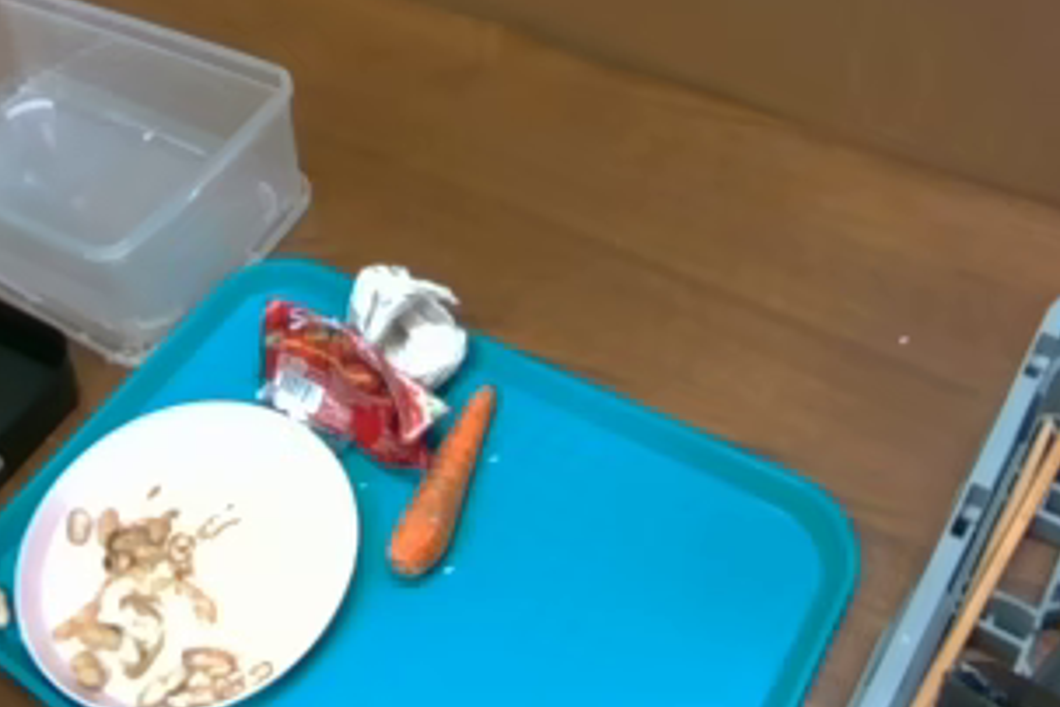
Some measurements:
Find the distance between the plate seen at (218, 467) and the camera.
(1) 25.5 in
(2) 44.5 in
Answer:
(1) 25.5 in
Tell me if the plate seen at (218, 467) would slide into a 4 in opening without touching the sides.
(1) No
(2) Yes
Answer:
(1) No
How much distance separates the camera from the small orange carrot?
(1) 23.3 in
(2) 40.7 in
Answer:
(1) 23.3 in
